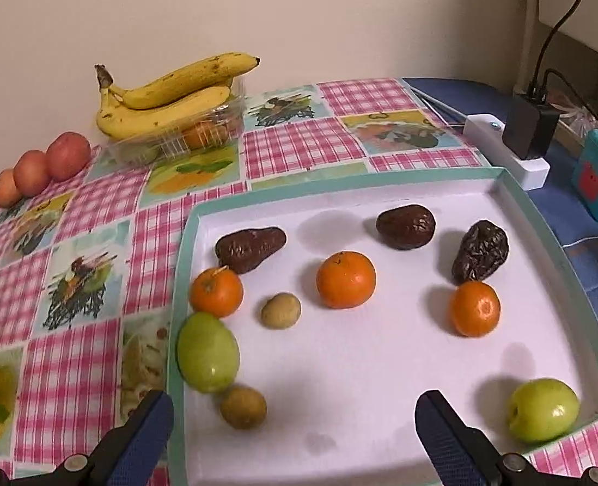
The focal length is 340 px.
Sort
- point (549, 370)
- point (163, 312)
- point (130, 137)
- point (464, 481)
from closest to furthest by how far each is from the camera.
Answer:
point (464, 481) < point (549, 370) < point (163, 312) < point (130, 137)

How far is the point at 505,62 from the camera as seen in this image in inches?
19.21

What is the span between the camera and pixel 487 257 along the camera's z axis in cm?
21.6

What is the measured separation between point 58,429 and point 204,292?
172 millimetres

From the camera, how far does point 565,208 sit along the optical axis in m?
0.279

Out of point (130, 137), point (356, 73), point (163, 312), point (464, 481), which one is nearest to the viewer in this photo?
point (464, 481)

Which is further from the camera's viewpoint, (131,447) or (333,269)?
(333,269)

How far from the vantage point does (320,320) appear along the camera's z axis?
22.3 centimetres

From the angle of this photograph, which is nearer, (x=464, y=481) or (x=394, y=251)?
(x=464, y=481)

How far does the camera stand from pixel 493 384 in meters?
0.177

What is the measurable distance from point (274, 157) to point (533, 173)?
283mm

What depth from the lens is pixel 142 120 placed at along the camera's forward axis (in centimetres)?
35.1

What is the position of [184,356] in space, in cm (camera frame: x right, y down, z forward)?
(-6.9, 6.6, 18.3)

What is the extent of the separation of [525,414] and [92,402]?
0.978ft

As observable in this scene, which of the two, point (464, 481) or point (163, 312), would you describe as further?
point (163, 312)

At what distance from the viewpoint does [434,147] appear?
13.39 inches

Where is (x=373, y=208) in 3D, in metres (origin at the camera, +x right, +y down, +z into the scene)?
(0.065, -0.031, 0.289)

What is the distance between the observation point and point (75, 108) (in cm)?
44.9

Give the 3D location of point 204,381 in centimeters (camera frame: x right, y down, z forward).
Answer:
(-5.5, 7.8, 17.5)

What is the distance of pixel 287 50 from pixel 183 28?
0.536ft

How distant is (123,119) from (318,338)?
0.341 meters

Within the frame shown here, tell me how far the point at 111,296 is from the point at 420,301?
0.260 meters

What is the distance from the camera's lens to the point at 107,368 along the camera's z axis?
21.9 centimetres
